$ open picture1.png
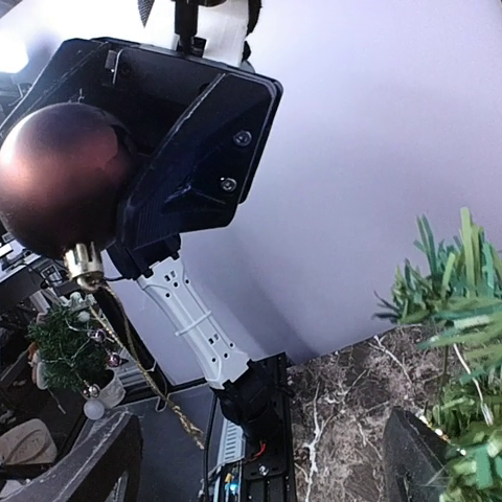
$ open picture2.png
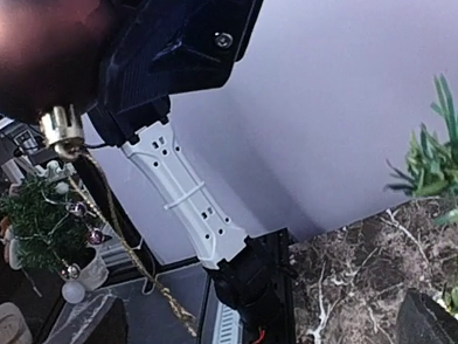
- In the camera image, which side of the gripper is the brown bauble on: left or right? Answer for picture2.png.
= left
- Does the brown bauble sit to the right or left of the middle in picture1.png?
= left
